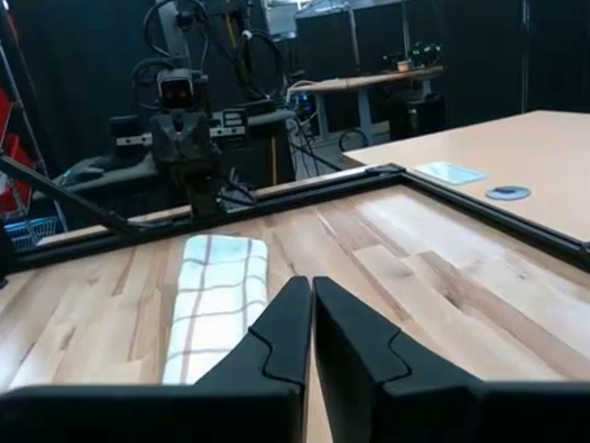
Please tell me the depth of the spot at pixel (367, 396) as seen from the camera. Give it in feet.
0.2 ft

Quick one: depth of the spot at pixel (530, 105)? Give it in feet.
10.6 ft

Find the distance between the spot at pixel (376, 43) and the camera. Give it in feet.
13.5 ft

